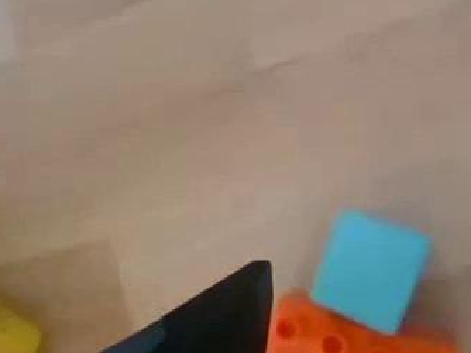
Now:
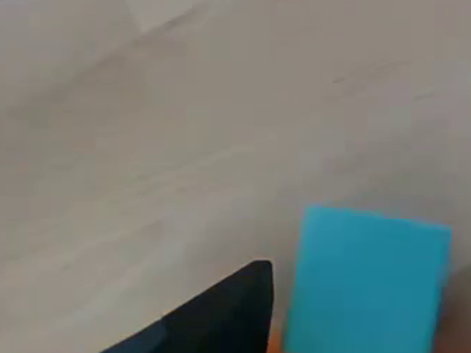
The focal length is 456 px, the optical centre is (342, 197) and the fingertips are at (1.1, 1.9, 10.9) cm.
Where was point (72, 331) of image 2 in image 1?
[179, 264]
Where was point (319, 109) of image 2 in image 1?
[372, 142]
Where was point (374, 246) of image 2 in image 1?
[380, 242]
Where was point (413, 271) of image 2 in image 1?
[401, 263]
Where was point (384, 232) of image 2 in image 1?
[388, 235]
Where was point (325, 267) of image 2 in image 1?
[346, 250]
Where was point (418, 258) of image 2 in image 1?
[406, 255]
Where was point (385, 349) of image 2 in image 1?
[374, 308]
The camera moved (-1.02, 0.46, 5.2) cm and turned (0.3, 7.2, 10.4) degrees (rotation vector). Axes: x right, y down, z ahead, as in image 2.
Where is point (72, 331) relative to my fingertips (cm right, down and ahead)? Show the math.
Same point in image 1: (179, 264)
Lens distortion: small
Corrected for the turn = (179, 264) rotated by (-0.3, -7.2, -10.4) degrees = (127, 305)
Shift in x = 127 − 72 = 55 px
Pixels from centre = 127 − 342 = -215 px
Depth = (focal length × move right − pixels from centre × move ahead) ÷ shift = (456 × (-1.02) − (-215) × 5.2) ÷ 55 = (-465.12 − (-1118)) ÷ 55 = 652.88 ÷ 55 = 11.9 cm
Right of the camera = (x − centre x) × depth ÷ focal length = (72 − 342) × 11.9 ÷ 456 = -7.0 cm
Down from the camera = (y − centre y) × depth ÷ focal length = (331 − 197) × 11.9 ÷ 456 = 3.5 cm
From the fingertips = (right, down, depth) − fingertips = (-7.0, 3.5, 11.9) − (1.1, 1.9, 10.9) = (-8.1, 1.6, 1.0) cm
Between the fingers? no
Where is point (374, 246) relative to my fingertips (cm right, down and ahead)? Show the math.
Same point in image 1: (380, 242)
Lens distortion: small
Corrected for the turn = (380, 242) rotated by (-0.3, -7.2, -10.4) degrees = (331, 242)
Shift in x = 331 − 374 = -43 px
Pixels from centre = 331 − 342 = -11 px
Depth = (focal length × move right − pixels from centre × move ahead) ÷ shift = (456 × (-1.02) − (-11) × 5.2) ÷ (-43) = (-465.12 − (-57.2)) ÷ (-43) = -407.92 ÷ (-43) = 9.5 cm
Right of the camera = (x − centre x) × depth ÷ focal length = (374 − 342) × 9.5 ÷ 456 = 0.7 cm
Down from the camera = (y − centre y) × depth ÷ focal length = (246 − 197) × 9.5 ÷ 456 = 1.0 cm
From the fingertips = (right, down, depth) − fingertips = (0.7, 1.0, 9.5) − (1.1, 1.9, 10.9) = (-0.4, -0.9, -1.4) cm
Between the fingers? maybe
